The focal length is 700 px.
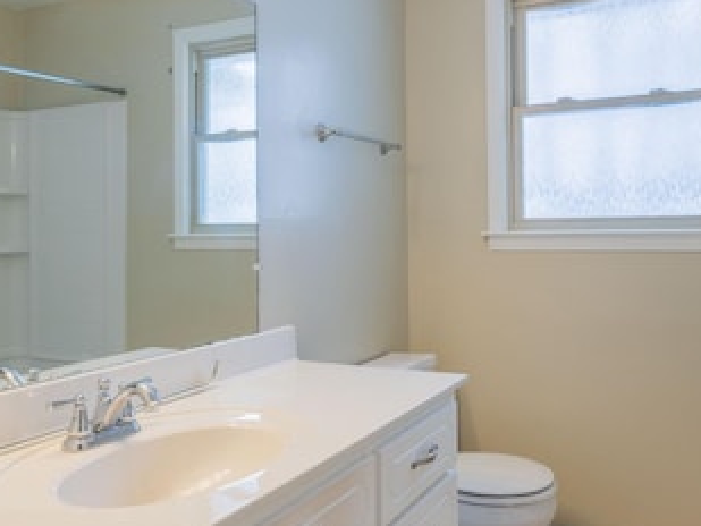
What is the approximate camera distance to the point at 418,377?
67.2 inches

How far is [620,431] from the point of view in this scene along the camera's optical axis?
2398 mm

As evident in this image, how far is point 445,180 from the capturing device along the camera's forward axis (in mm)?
2669

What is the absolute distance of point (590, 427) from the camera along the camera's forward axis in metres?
2.44

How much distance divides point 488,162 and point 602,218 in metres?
0.46

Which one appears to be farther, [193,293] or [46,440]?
[193,293]

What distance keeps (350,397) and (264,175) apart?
0.71 metres

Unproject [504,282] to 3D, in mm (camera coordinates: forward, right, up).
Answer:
(2568, 575, -68)

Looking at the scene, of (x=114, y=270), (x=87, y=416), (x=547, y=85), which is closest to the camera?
(x=87, y=416)

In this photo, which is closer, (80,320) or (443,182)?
(80,320)

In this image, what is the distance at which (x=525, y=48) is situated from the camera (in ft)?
8.42

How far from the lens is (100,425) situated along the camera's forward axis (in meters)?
1.29

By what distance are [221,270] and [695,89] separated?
1.67m

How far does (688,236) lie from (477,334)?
824 millimetres

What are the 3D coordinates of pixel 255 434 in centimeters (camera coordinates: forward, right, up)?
(138, -18, -33)

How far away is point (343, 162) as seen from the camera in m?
2.31

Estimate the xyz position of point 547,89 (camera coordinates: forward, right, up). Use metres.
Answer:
(2.53, 0.74, 0.65)

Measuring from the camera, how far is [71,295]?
4.76 feet

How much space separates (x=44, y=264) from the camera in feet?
4.59

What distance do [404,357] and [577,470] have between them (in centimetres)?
73

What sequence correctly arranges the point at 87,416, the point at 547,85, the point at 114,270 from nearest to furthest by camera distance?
the point at 87,416
the point at 114,270
the point at 547,85

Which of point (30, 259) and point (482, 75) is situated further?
point (482, 75)

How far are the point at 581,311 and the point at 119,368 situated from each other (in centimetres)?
160
